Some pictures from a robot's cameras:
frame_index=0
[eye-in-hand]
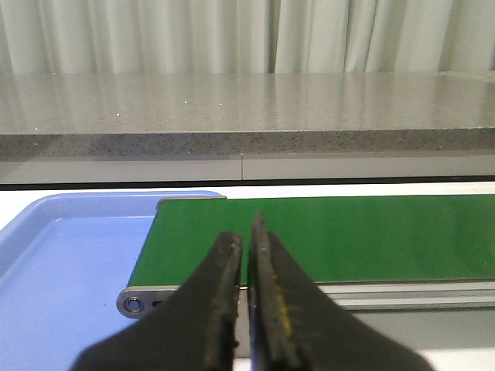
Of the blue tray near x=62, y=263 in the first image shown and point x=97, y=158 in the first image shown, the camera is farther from point x=97, y=158 in the first image shown.
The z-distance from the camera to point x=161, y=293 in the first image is 298mm.
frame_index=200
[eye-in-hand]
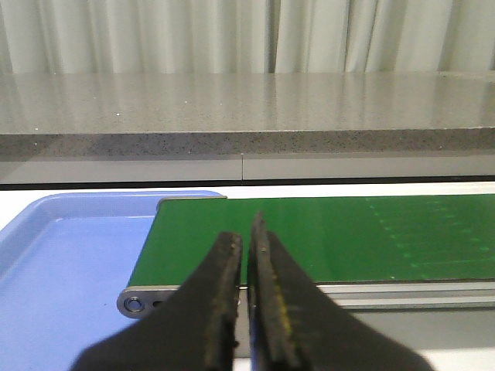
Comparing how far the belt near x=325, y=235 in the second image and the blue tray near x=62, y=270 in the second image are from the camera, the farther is the blue tray.
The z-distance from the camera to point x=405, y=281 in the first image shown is 305mm.
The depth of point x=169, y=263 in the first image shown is 331mm.
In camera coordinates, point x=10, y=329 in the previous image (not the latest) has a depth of 346mm.
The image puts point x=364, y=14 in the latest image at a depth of 1127mm.
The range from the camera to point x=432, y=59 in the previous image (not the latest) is 1190mm.
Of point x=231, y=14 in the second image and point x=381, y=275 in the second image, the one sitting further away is point x=231, y=14 in the second image.
